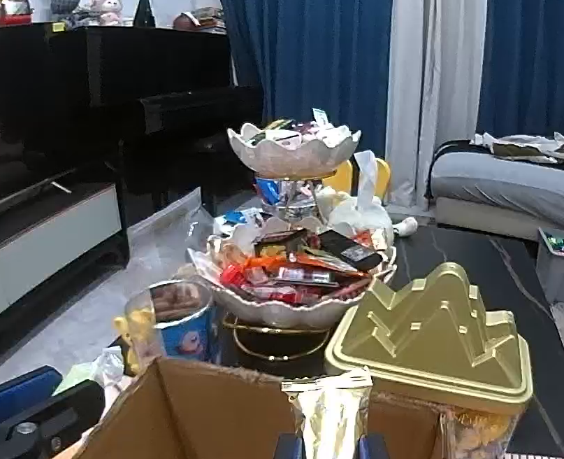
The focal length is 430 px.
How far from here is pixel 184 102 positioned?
1.89 meters

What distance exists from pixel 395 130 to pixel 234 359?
2.21 metres

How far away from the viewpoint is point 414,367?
36.5 centimetres

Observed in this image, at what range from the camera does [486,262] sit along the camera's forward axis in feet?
2.76

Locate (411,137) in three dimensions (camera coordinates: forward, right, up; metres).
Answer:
(2.471, 0.750, 0.574)

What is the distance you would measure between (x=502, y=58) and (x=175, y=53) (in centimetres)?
184.7

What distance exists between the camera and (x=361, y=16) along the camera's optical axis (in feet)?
7.68

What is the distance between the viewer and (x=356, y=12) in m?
2.34

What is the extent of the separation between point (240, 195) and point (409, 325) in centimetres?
222.8

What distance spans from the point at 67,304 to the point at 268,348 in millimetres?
1314

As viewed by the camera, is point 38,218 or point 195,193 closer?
point 195,193

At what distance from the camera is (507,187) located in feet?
5.41

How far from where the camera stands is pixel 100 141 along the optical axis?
5.793ft

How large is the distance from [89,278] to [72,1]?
1278 mm

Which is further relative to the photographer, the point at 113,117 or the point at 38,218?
the point at 113,117

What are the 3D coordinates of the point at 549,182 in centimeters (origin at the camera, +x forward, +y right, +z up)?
(160.9, 113.4, 25.9)

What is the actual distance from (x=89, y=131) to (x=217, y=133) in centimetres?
69.0

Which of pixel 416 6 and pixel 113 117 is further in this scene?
pixel 416 6

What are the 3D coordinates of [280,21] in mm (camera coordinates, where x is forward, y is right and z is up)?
(2480, -41, 1313)

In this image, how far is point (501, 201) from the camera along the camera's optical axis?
1670 mm

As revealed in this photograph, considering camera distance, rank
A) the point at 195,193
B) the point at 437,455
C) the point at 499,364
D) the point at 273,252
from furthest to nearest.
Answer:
the point at 195,193, the point at 273,252, the point at 499,364, the point at 437,455

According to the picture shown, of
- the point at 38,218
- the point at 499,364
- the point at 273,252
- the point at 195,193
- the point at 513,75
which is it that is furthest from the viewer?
the point at 513,75

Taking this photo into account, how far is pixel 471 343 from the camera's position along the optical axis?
13.94 inches
